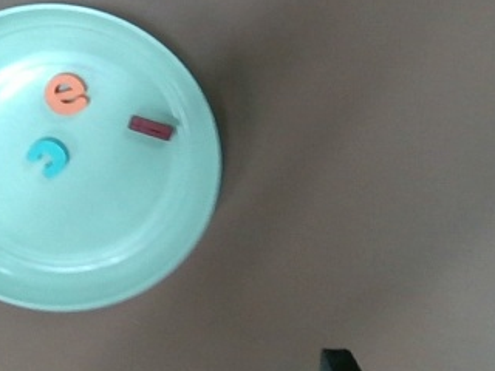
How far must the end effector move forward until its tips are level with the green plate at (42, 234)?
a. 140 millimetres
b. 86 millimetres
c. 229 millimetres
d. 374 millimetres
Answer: c.
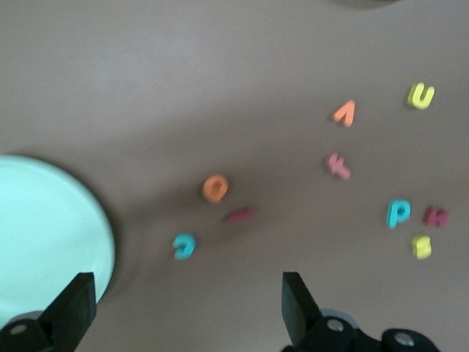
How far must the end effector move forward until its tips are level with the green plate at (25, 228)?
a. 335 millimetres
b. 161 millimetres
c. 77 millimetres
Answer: b.
